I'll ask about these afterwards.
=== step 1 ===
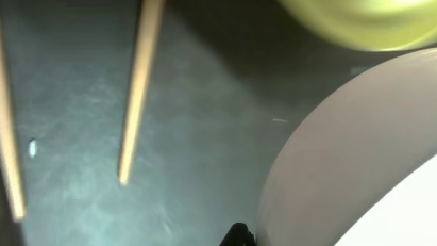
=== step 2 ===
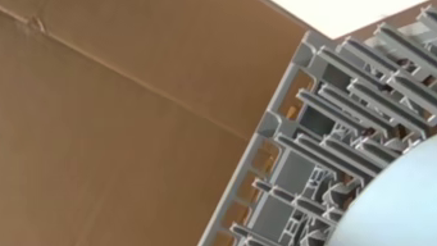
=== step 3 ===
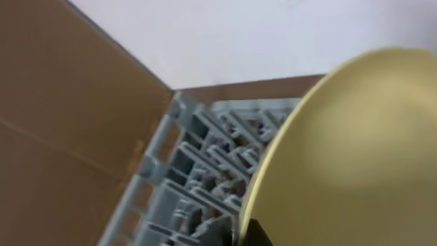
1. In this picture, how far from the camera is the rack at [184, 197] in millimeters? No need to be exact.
431 millimeters
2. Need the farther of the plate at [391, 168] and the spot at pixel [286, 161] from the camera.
the plate at [391, 168]
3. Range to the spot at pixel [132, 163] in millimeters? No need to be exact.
590 millimeters
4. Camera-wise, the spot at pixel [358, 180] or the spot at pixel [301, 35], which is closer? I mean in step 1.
the spot at pixel [358, 180]
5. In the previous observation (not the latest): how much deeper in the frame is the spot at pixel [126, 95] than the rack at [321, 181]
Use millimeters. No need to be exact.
162 millimeters
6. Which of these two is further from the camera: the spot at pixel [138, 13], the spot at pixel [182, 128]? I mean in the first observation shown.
the spot at pixel [182, 128]
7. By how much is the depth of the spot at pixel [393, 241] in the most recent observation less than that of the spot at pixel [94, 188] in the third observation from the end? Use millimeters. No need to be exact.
32 millimeters
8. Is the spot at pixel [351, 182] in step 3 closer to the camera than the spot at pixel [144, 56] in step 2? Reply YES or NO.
YES
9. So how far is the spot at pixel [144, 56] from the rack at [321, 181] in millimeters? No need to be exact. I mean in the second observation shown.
330 millimeters
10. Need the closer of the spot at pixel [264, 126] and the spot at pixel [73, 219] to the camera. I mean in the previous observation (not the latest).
the spot at pixel [264, 126]
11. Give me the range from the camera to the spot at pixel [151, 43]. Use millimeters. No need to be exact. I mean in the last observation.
535 millimeters
